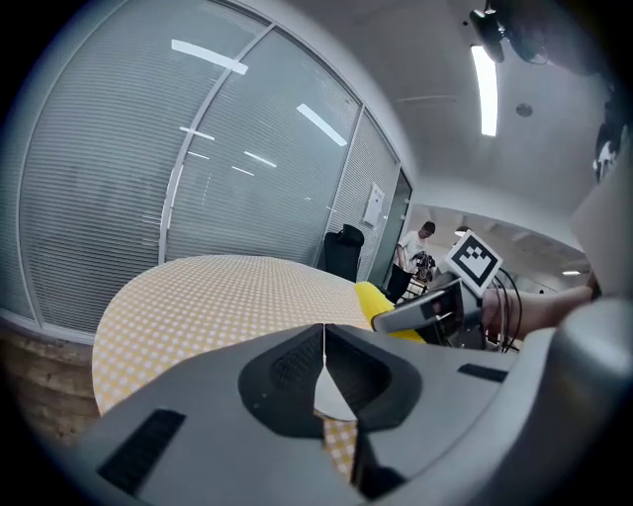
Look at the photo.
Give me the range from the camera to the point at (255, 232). It's about 887 mm away.
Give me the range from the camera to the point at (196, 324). It's about 230 mm away.
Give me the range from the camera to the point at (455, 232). It's about 2561 mm away.
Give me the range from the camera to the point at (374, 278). It's about 2496 mm away.
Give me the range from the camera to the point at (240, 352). It's about 68 mm away.
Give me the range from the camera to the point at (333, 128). It's about 1006 mm away.
